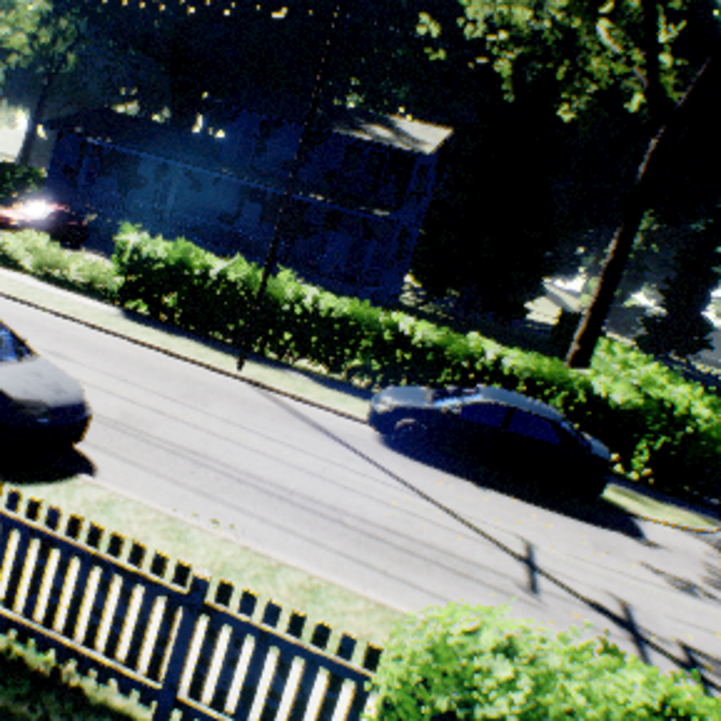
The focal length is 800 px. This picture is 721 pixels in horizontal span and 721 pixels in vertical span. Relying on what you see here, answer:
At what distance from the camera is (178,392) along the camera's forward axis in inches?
627

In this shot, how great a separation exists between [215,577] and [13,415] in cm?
336

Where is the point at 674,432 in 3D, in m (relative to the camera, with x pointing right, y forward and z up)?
(7.60, 21.37, -1.70)

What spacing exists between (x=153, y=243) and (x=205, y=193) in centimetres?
2012

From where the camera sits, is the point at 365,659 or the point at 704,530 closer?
the point at 365,659

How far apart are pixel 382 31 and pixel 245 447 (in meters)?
56.2

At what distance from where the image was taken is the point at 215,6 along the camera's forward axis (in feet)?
185

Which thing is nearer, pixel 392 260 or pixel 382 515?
pixel 382 515

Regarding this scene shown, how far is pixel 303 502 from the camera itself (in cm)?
1214

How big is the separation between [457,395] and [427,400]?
2.11 ft

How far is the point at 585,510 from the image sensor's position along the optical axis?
1718cm

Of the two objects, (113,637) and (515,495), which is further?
(515,495)

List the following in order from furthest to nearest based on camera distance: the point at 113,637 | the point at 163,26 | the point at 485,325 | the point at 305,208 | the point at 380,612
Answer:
the point at 163,26 > the point at 485,325 > the point at 305,208 > the point at 380,612 > the point at 113,637

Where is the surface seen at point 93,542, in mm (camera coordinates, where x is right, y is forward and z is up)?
(-2150, 6226, -1442)

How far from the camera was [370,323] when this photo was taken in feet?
71.3

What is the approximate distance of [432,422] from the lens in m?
17.0

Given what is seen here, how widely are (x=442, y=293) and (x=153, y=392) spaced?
153ft

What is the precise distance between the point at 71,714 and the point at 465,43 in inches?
2337

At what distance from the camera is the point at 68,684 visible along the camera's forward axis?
247 inches

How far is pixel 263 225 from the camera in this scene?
1641 inches

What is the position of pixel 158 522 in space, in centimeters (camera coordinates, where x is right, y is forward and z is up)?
(-247, 950, -193)

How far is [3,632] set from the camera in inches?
254

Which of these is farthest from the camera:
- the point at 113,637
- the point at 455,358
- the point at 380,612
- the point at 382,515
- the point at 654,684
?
the point at 455,358
